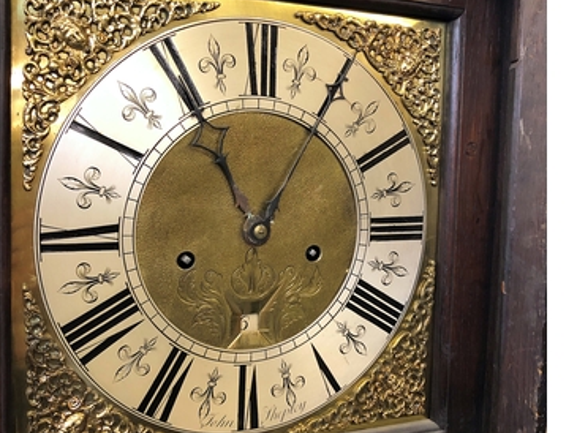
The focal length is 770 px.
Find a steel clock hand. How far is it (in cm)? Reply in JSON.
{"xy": [263, 222], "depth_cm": 49.7}
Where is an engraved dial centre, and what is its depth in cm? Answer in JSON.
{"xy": [220, 247], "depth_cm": 49.2}
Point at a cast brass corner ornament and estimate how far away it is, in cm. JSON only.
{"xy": [78, 48], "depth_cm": 46.0}
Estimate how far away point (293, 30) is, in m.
0.501
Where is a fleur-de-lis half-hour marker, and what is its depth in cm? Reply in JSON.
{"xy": [89, 188], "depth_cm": 46.3}
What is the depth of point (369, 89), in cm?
52.3
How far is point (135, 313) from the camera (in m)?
0.475
